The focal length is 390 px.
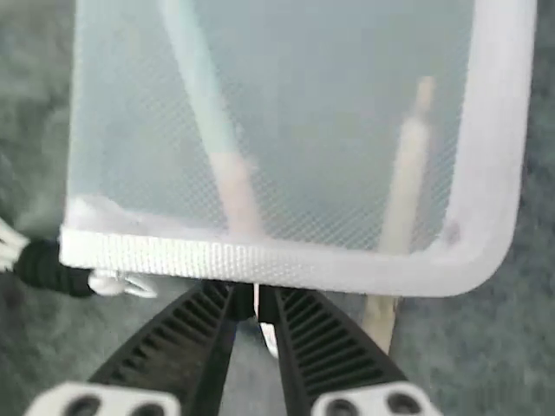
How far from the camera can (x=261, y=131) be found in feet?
0.49

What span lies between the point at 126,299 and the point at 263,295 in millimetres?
73

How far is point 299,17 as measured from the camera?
144mm

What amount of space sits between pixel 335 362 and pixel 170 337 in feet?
0.13

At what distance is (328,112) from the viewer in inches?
5.77

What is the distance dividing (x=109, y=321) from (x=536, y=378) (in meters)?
0.17

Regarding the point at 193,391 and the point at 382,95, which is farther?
the point at 382,95

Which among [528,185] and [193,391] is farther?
[528,185]

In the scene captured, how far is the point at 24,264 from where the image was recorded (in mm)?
156

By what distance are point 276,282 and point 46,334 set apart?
0.12 metres

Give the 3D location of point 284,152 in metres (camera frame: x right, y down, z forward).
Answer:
(-0.001, -0.021, 0.148)

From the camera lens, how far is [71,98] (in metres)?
0.15

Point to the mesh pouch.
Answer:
(277, 131)

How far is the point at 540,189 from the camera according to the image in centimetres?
14.6

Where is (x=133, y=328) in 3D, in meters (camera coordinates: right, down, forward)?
(-0.063, 0.049, 0.161)

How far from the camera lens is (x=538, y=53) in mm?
142

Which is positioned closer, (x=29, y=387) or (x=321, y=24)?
(x=321, y=24)

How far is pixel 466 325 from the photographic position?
0.15m
